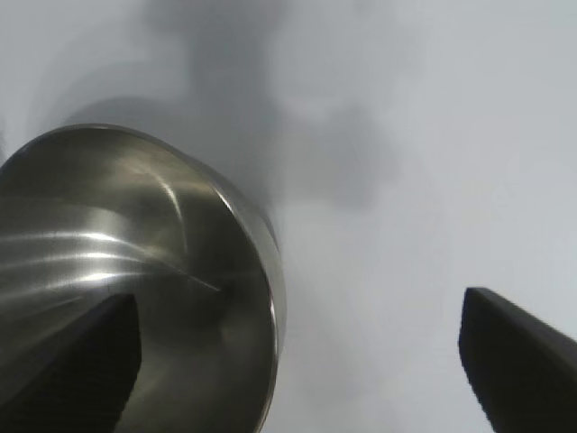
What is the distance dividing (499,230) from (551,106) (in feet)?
0.247

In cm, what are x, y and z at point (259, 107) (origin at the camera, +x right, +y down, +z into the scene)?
(-2.2, -6.6, 31.1)

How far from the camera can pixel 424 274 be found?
284 mm

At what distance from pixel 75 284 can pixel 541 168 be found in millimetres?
295

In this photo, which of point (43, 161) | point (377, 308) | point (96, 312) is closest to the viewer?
point (96, 312)

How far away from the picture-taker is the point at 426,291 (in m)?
0.283

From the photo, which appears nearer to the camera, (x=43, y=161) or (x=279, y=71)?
(x=43, y=161)

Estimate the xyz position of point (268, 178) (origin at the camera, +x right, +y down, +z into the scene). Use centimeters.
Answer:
(-1.6, -1.9, 31.0)

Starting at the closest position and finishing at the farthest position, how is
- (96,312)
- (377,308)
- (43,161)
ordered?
(96,312) < (43,161) < (377,308)

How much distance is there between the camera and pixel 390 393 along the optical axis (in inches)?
11.44

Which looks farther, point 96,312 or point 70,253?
point 70,253

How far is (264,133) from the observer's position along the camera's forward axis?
12.21 inches

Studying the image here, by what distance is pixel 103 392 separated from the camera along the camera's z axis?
0.101 m

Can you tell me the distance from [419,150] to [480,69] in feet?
0.187

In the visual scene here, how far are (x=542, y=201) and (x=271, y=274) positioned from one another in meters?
0.161

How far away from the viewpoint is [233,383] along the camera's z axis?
28.4 cm

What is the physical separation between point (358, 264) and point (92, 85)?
235mm

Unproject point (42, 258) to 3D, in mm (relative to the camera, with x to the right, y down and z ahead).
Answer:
(-151, 32, 283)

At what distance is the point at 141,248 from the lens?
0.322m

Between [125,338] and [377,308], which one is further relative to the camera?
[377,308]

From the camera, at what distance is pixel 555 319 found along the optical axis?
265mm

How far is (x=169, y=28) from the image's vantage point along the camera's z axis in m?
0.328

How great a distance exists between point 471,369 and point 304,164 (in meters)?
0.202
